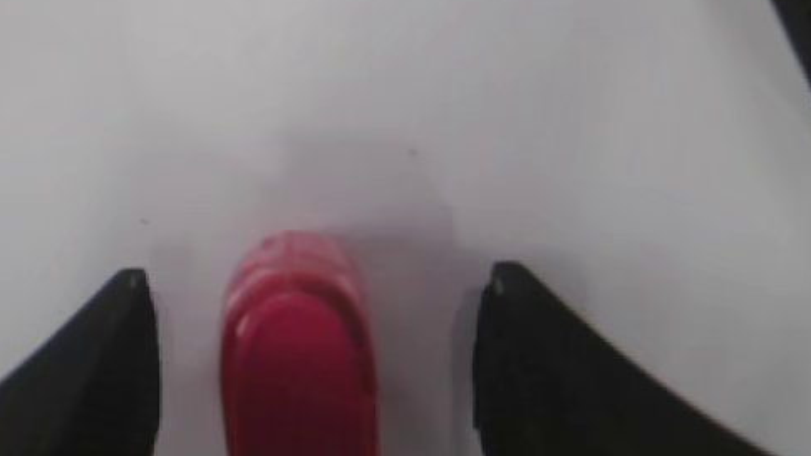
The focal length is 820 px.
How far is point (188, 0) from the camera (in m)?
0.14
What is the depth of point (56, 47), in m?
0.14
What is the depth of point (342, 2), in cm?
14.0
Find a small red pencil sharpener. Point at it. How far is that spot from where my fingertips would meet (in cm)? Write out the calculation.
Where the fingertips would meet: at (314, 290), depth ≈ 12.1 cm
Small red pencil sharpener: at (297, 351), depth ≈ 10.1 cm
Forward = object depth - fingertip depth = 10.1 - 12.1 = -2.0 cm
Right of the fingertips ≈ -0.2 cm
Down from the fingertips ≈ 0.3 cm
Total distance = √(forward² + right² + down²) = √((-2.0)² + (-0.2)² + 0.3²) = 2.0 cm
